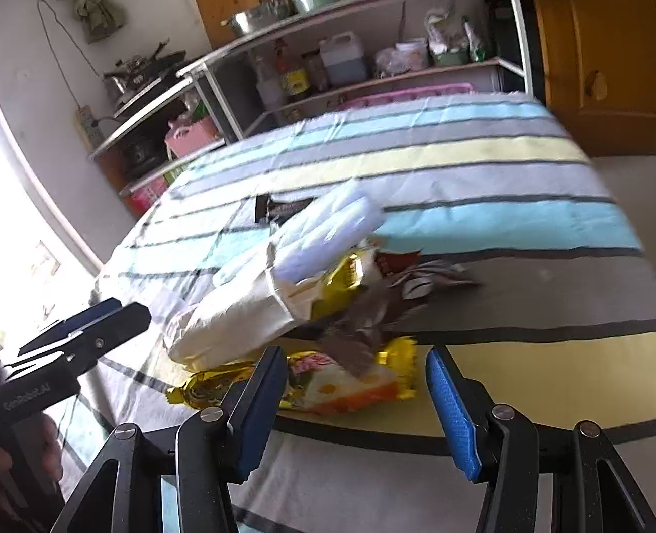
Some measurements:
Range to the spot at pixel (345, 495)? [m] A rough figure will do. 0.10
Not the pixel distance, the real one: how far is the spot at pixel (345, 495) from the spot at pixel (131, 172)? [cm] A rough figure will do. 152
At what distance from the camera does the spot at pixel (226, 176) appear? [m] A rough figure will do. 0.40
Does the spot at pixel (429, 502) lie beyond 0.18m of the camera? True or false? False.
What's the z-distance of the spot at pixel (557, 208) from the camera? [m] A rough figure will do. 0.16
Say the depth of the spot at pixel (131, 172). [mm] 1181
